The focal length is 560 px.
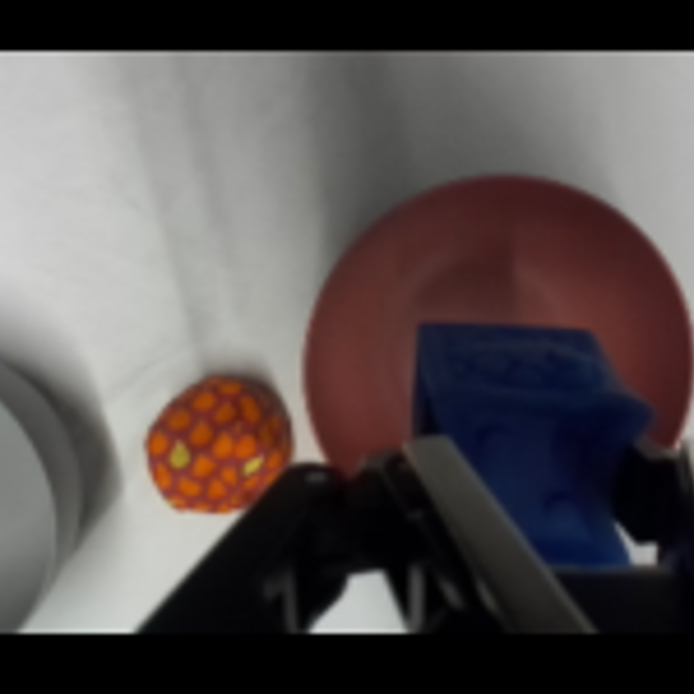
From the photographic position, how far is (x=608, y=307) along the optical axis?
10.51 inches

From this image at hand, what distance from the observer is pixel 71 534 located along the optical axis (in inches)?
11.72

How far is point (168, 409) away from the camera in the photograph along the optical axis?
0.284 meters

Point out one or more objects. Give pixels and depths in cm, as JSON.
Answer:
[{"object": "blue cube", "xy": [525, 441], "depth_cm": 12.9}, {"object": "orange ball", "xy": [219, 441], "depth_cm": 26.6}]

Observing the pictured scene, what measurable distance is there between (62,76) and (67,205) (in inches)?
2.55

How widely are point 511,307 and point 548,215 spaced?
0.058 metres

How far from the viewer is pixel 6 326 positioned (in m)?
0.325

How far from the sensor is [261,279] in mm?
307

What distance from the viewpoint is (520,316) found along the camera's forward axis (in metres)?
0.291

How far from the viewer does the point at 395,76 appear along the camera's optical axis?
286 millimetres

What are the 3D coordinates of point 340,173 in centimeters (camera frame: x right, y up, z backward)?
(-0.3, 9.1, -29.6)

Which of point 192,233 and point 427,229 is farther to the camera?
point 192,233

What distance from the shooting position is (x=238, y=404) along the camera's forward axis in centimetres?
27.8

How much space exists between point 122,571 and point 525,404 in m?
0.294

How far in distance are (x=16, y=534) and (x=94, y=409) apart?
0.087m

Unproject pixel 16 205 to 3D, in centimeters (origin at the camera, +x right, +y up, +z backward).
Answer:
(-17.3, 7.5, -31.5)

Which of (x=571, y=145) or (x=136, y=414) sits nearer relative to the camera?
(x=571, y=145)

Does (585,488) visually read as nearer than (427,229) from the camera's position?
Yes
